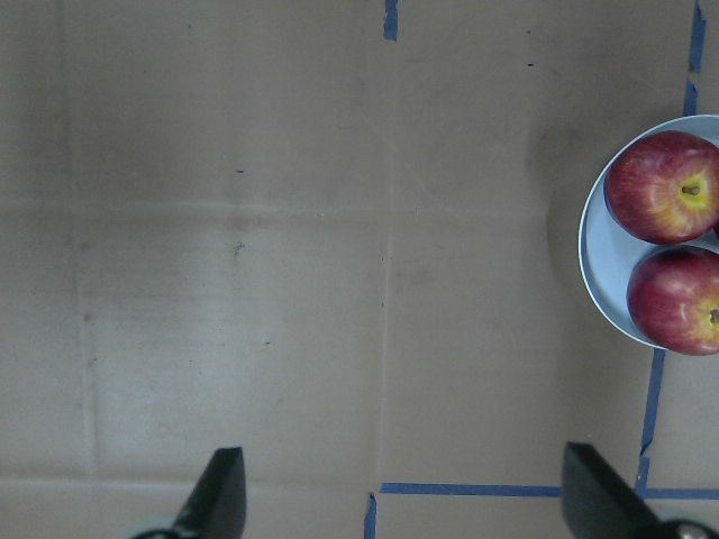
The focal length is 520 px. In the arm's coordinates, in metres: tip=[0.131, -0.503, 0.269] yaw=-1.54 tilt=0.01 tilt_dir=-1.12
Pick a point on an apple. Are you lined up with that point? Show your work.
Apple: pixel (663, 182)
Spot straight below the gripper: (375, 309)
Offset right in the picture ≈ 0.190 m
Offset up in the picture ≈ 0.094 m
Picture right, in the arm's axes = (cos(yaw), sin(yaw)) = (cos(-1.54), sin(-1.54)) = (0.031, -1.000)
Picture up, in the arm's axes = (-sin(yaw), cos(yaw)) = (1.000, 0.031)
Move = offset right × picture right + offset up × picture up = 0.190 × (0.031, -1.000) + 0.094 × (1.000, 0.031) = (0.100, -0.187) m
Goal = tip + move = (0.131, -0.503) + (0.100, -0.187) = (0.231, -0.690) m
Length of the move = √(0.100² + (-0.187)²) = 0.212 m
Lined up (within 0.02 m)? 0.212 ≥ 0.02, so no
